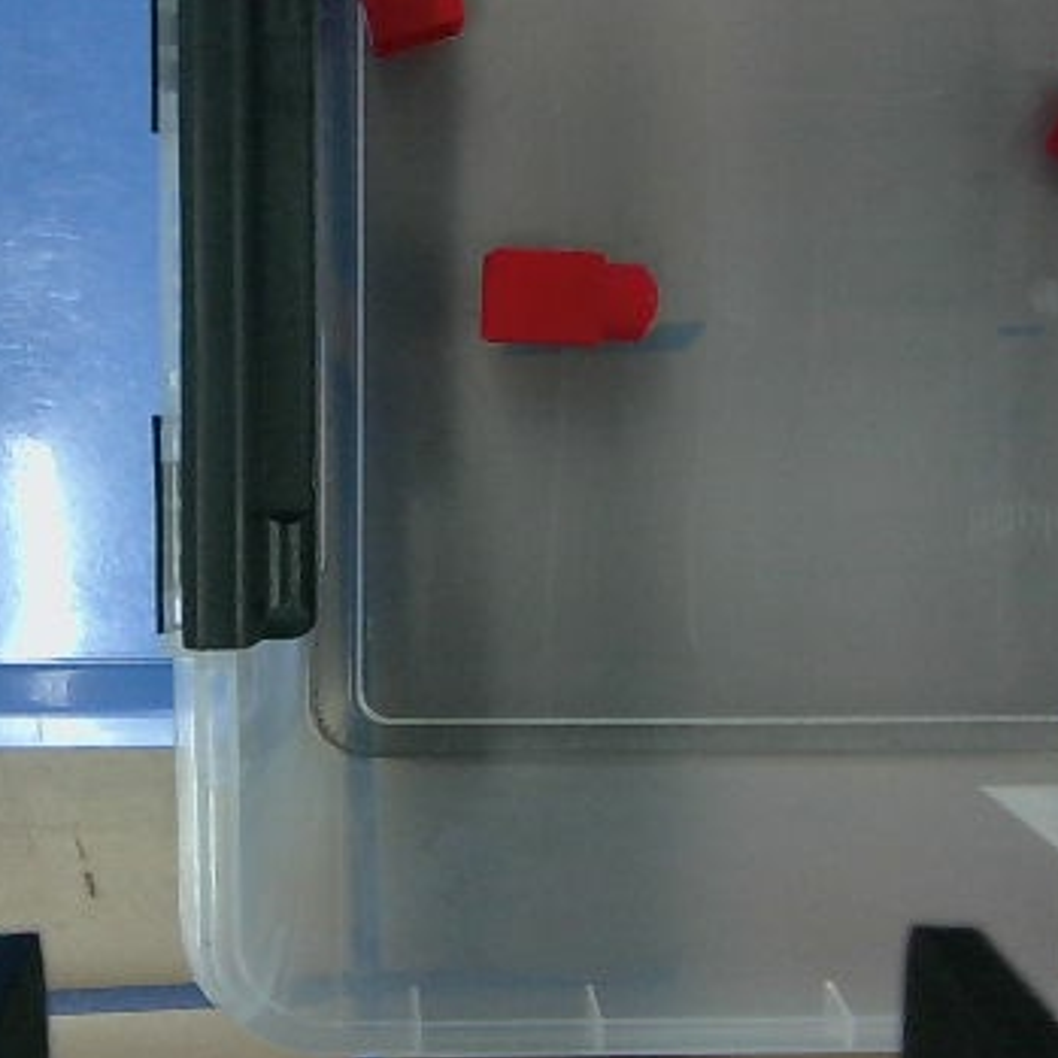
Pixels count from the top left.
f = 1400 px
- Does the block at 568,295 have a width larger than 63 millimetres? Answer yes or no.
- No.
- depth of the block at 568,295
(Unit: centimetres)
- Approximately 46.1 centimetres.
